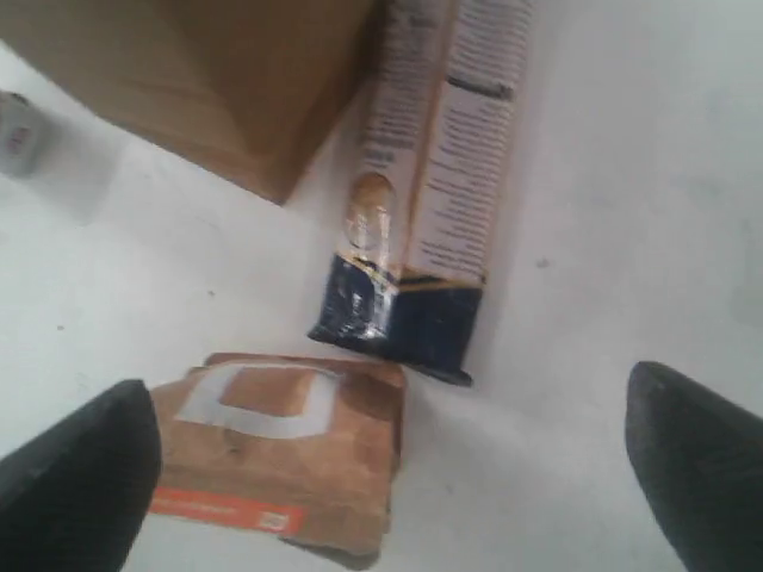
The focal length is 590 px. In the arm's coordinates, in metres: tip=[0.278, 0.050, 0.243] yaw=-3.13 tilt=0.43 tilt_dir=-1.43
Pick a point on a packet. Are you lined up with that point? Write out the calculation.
Packet: pixel (409, 268)
Spot straight below the gripper: (397, 346)
Gap right in the image ≈ 0.006 m
Gap up in the image ≈ 0.044 m
Image right, in the arm's axes = (cos(yaw), sin(yaw)) = (cos(-3.13), sin(-3.13)) = (-1.000, -0.012)
Image up, in the arm's axes = (-sin(yaw), cos(yaw)) = (0.012, -1.000)
Move = gap right × image right + gap up × image up = 0.006 × (-1.000, -0.012) + 0.044 × (0.012, -1.000) = (-0.005, -0.044) m
Goal = tip + move = (0.278, 0.050) + (-0.005, -0.044) = (0.273, 0.006) m
Distance to move = √((-0.005)² + (-0.044)²) = 0.044 m
Lined up (within 0.02 m)? 0.044 ≥ 0.02, so no
